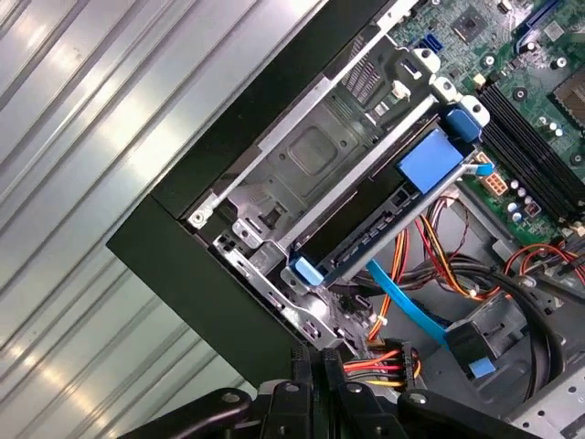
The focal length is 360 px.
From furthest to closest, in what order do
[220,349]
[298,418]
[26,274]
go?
1. [26,274]
2. [220,349]
3. [298,418]

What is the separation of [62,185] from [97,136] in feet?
0.20

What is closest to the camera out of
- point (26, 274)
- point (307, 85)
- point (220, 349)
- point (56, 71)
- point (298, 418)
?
point (298, 418)

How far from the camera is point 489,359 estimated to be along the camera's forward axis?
0.455 ft

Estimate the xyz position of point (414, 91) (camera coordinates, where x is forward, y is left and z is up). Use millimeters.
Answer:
(195, -66, 72)

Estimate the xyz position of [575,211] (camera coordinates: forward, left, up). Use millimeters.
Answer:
(307, -243, 11)

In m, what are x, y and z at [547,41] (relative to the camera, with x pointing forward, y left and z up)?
(0.295, -0.211, 0.151)

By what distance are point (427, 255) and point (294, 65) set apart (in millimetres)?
212

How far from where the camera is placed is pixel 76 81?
338mm

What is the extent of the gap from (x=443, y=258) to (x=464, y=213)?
0.297 feet

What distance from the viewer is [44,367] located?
0.39m

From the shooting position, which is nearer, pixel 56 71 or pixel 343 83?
pixel 343 83

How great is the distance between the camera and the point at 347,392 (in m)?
0.11

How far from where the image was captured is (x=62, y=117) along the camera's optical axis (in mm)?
344

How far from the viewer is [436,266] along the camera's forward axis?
0.26 metres

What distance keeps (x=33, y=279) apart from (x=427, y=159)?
0.40 meters

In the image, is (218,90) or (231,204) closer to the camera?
(231,204)

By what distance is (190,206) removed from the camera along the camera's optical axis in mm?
173

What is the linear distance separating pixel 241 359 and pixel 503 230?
270 mm

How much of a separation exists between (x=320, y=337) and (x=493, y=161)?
233 mm

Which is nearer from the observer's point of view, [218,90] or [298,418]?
[298,418]

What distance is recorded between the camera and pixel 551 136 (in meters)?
0.30

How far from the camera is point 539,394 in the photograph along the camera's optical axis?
0.19m
